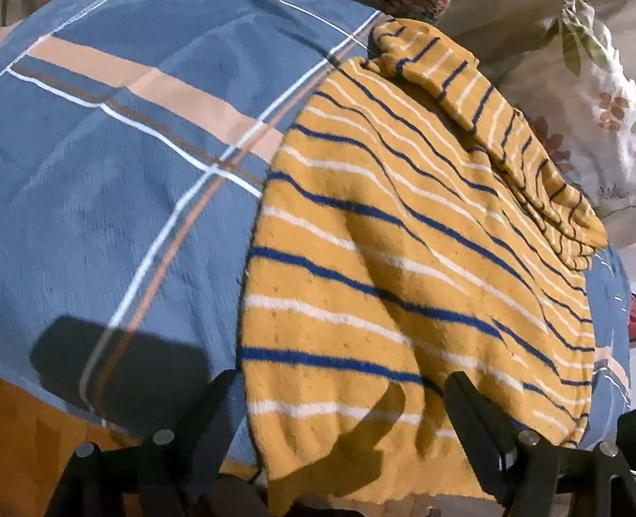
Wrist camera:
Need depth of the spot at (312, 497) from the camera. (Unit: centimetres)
10.6 centimetres
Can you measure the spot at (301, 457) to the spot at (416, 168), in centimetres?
19.4 centimetres
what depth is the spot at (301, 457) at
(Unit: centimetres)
11.0 centimetres
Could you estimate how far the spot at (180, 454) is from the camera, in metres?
0.063 metres
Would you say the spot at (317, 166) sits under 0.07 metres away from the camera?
no
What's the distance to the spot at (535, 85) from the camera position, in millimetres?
342 millimetres
